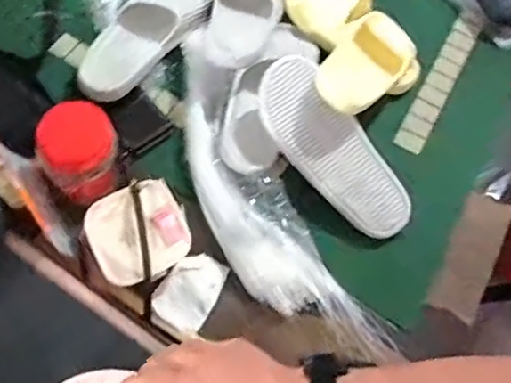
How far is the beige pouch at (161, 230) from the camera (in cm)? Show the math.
Edge pixels: (93, 256), (184, 211)
True span: about 12.3 cm
Span in the image = sqrt((184 - 93)^2 + (256 - 211)^2) = 102 px
Focal length: about 570 px
Depth = focal length * true span / span in the image = 570 * 12.3 / 102 = 68.7 cm
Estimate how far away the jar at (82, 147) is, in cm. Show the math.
Edge pixels: (82, 100), (82, 207)
True span: about 13.2 cm
Span in the image = 207 - 100 = 107 px
Depth = focal length * true span / span in the image = 570 * 13.2 / 107 = 70.3 cm
